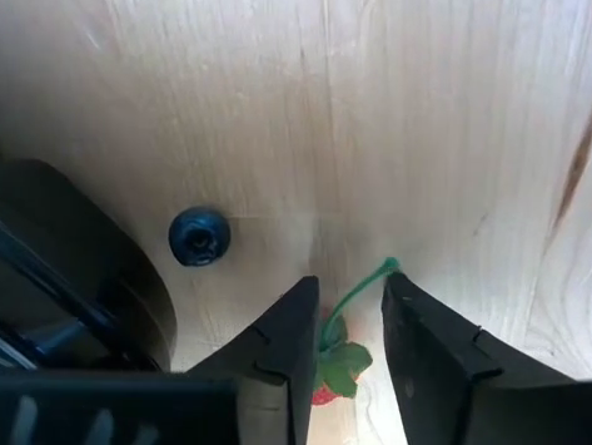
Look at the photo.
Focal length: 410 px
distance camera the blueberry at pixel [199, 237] 10.2 centimeters.
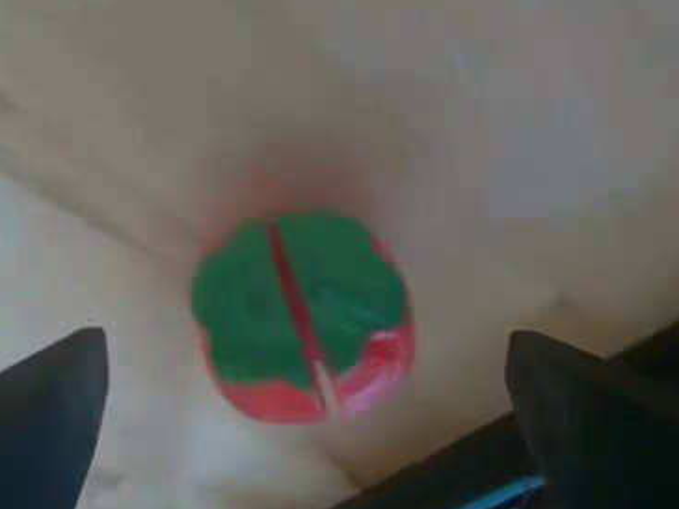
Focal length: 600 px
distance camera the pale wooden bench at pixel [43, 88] 10.0 centimeters.
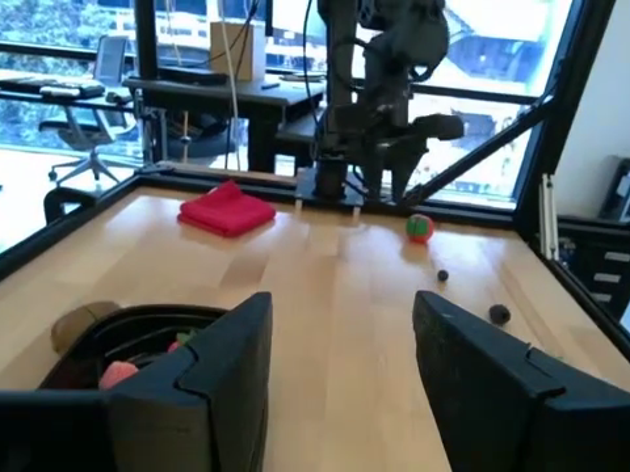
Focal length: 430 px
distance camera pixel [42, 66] 300.4 centimeters.
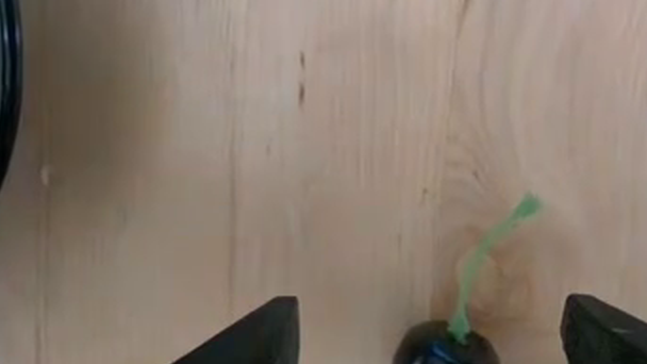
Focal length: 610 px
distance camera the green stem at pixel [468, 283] 14.4 centimeters.
